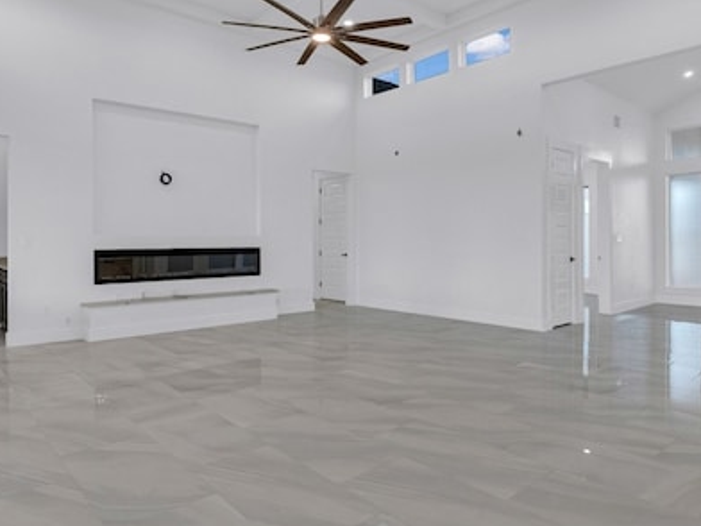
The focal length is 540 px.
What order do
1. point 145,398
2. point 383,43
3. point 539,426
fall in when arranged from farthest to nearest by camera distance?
point 383,43 > point 145,398 > point 539,426

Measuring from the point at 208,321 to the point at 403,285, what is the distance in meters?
3.26

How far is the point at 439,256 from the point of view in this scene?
335 inches

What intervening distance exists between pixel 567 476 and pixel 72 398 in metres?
3.60

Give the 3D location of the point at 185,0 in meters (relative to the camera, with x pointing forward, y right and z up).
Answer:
(7.44, -2.30, 3.66)

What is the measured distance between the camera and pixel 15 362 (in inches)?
219

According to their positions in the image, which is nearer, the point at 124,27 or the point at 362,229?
the point at 124,27

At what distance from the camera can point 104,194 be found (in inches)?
284

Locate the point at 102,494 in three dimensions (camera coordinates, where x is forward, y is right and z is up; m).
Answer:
(2.71, -1.20, -1.12)

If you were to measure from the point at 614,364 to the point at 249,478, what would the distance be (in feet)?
12.9

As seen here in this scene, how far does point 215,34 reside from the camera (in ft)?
26.1

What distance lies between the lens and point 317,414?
152 inches

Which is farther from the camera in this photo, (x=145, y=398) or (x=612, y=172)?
(x=612, y=172)

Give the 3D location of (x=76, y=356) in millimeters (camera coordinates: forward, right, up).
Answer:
(5811, -2880, -977)

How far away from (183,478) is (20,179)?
17.0ft

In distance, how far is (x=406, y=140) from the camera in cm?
896

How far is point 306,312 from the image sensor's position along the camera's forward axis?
29.8 feet

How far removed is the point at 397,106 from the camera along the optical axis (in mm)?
9072

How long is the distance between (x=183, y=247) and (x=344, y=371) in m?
3.89

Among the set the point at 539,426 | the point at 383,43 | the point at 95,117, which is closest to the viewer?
the point at 539,426

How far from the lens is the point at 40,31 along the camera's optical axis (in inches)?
259

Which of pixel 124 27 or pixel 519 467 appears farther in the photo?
pixel 124 27

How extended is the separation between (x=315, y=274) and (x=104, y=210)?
15.4ft
